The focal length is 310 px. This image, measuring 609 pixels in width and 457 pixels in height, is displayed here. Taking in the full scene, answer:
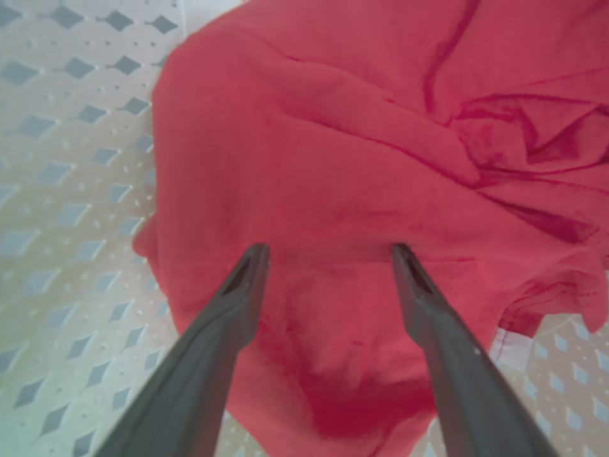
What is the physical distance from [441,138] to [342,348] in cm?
9.8

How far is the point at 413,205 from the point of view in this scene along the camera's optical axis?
0.12m

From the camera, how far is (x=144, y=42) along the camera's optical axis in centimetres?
12.3

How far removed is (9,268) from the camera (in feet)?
0.29

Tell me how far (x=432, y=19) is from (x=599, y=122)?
7.3cm

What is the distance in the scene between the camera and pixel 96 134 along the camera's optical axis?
111 millimetres

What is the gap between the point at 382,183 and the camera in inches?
4.56

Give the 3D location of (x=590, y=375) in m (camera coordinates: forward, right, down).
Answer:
(0.129, 0.137, 0.070)

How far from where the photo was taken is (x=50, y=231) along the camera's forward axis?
0.10m

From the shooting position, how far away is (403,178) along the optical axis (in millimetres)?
117

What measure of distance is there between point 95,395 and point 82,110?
0.325 ft

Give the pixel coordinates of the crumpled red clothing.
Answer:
[365,159]

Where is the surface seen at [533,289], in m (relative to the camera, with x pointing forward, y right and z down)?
(0.140, 0.112, 0.030)

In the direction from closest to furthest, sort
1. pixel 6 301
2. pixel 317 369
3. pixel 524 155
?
1. pixel 6 301
2. pixel 524 155
3. pixel 317 369

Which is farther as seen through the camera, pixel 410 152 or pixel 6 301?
pixel 410 152

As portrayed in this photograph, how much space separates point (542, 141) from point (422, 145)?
0.04 metres

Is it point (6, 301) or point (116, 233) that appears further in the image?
point (116, 233)

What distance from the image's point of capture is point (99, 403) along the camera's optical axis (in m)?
0.11
